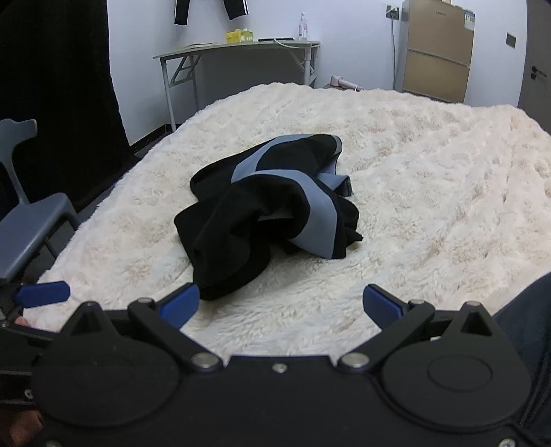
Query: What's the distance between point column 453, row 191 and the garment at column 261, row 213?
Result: The direct distance between point column 453, row 191 and the garment at column 261, row 213 works out to 343 mm.
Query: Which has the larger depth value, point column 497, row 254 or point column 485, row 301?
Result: Ranking point column 497, row 254 and point column 485, row 301 by depth, the farther comes out as point column 497, row 254.
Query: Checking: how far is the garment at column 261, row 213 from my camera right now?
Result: The distance between the lens and the garment at column 261, row 213 is 219 mm.
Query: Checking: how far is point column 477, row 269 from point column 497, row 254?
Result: The distance separating point column 477, row 269 and point column 497, row 254 is roughly 51 mm.
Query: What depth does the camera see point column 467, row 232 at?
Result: Point column 467, row 232 appears at a camera distance of 289 mm.
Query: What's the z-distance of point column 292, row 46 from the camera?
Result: Looking through the camera, point column 292, row 46 is about 1050 mm away.
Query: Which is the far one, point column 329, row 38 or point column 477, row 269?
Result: Ranking point column 329, row 38 and point column 477, row 269 by depth, the farther comes out as point column 329, row 38.
